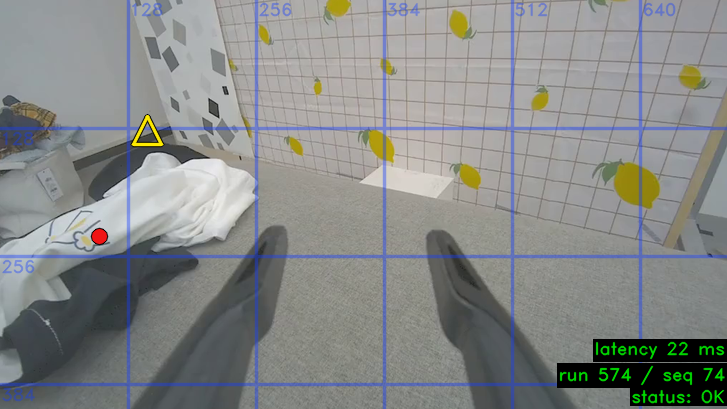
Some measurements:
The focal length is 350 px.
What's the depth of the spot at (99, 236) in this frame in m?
0.282
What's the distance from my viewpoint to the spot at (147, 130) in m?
1.897
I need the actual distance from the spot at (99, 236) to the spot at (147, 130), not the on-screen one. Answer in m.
1.940
